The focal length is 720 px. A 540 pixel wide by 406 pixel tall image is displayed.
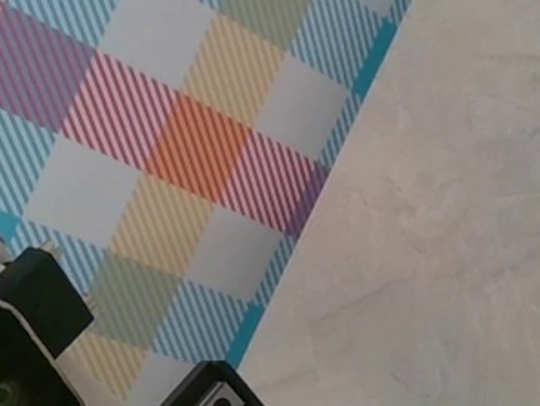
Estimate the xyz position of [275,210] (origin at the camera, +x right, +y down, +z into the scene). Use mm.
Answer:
(7, 9, 792)

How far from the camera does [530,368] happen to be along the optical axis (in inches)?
16.83

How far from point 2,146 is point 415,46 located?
0.399 m

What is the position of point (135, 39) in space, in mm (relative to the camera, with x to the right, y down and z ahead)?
(-128, -156, 701)

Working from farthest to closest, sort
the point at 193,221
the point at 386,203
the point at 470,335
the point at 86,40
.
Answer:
the point at 193,221 > the point at 86,40 > the point at 386,203 > the point at 470,335

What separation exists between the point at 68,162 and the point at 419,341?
37.9 cm

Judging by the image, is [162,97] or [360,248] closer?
[360,248]

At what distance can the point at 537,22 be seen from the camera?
55.1cm

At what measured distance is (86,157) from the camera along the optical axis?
0.704 m

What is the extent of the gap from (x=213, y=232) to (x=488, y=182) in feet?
1.088

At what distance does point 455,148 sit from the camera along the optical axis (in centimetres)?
57.7

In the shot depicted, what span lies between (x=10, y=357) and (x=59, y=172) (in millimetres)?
579

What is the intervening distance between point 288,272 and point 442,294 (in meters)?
0.237

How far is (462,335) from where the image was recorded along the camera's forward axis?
0.488m

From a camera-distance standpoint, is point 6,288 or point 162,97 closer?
point 6,288

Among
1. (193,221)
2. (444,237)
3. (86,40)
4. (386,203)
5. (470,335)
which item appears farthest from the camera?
(193,221)

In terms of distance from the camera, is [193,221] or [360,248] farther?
[193,221]

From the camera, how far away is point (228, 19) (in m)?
0.732

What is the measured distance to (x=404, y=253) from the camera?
579mm

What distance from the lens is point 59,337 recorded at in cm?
16.1

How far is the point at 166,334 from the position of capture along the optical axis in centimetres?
77.1

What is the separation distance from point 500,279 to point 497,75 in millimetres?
179

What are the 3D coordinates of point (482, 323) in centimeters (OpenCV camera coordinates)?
(14.5, 8.2, 47.6)
